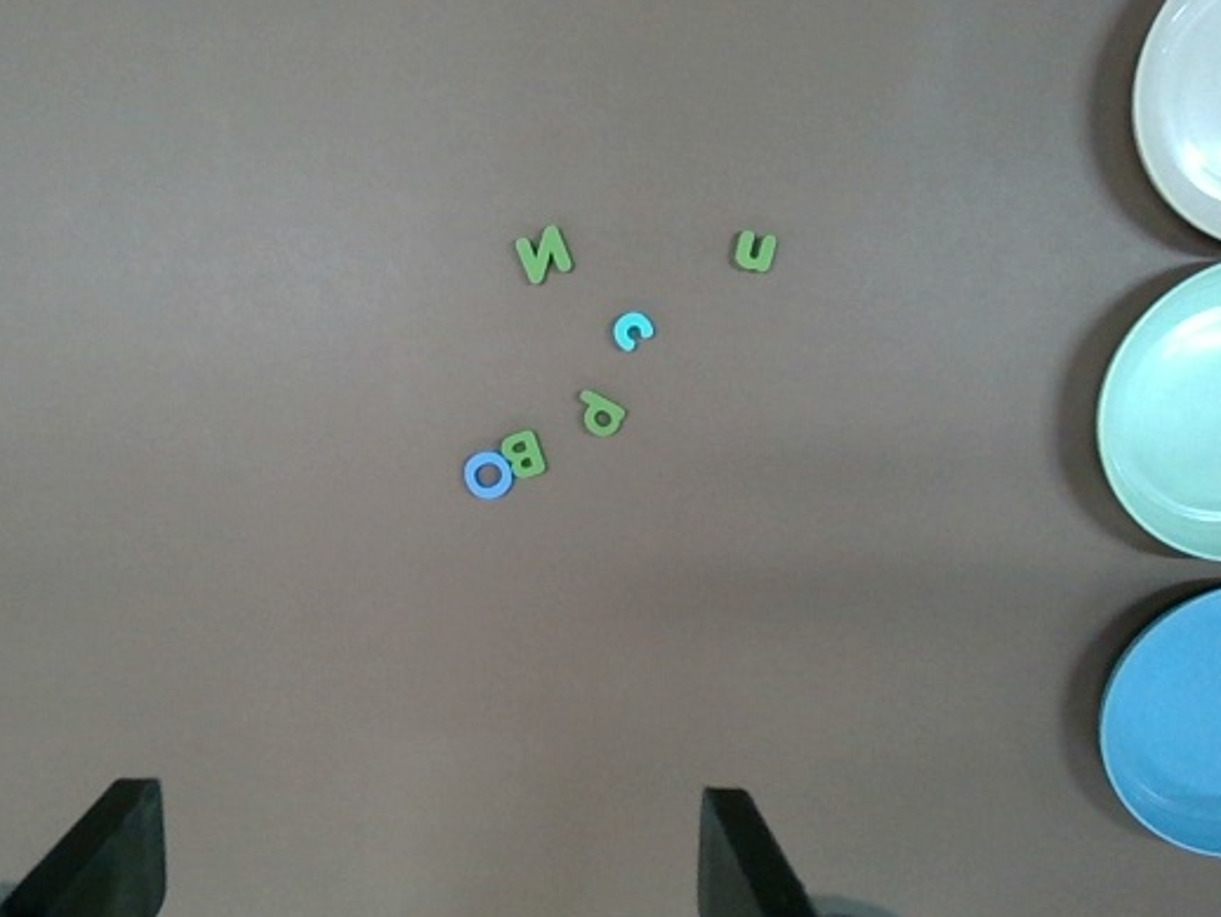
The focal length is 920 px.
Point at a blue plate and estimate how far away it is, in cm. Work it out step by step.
Location: (1172, 689)
Edge pixels: (1169, 614), (1169, 840)
Size in the image = 840 - 614 = 226 px
Real size ≈ 15.9 cm
Depth = focal length * real size / size in the image = 920 * 15.9 / 226 = 64.7 cm
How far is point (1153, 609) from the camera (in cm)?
62.8
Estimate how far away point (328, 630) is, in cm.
66.2
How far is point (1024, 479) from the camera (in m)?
0.619
